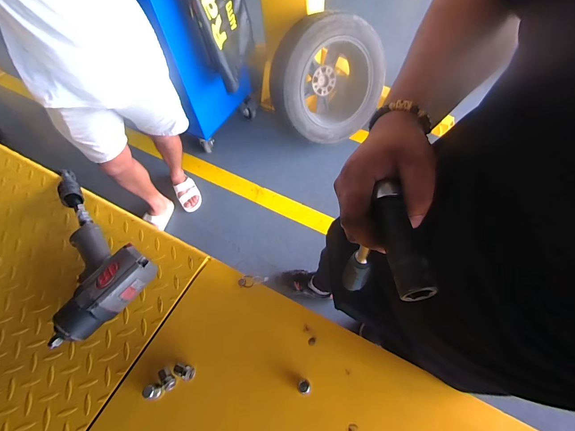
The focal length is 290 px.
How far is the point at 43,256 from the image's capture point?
1.940 feet

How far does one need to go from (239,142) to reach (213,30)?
679mm

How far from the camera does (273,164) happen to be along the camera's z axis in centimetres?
169.4

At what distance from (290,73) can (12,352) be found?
1.286 meters

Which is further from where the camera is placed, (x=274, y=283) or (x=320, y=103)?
(x=320, y=103)

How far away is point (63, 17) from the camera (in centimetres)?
73.2

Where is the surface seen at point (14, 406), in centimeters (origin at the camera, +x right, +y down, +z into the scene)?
(-41.7, 29.2, 46.7)

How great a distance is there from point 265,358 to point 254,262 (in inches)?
37.08

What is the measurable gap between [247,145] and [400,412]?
1.582 meters

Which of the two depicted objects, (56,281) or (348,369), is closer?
(348,369)

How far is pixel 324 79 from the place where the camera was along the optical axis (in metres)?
1.577

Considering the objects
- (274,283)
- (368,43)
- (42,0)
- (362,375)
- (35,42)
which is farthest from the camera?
(368,43)

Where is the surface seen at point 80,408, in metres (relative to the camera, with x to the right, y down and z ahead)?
(-0.315, 0.295, 0.462)

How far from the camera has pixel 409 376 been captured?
459mm

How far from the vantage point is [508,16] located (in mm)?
277

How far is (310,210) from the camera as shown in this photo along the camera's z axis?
5.087 feet

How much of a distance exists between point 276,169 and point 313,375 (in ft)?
4.337

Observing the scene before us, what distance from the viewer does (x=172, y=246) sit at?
585mm

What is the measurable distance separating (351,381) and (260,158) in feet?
4.677

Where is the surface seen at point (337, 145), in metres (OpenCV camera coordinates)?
(0.302, -0.418, 1.728)

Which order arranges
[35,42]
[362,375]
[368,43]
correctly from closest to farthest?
[362,375], [35,42], [368,43]

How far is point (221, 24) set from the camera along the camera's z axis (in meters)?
1.165

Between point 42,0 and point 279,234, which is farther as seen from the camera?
point 279,234
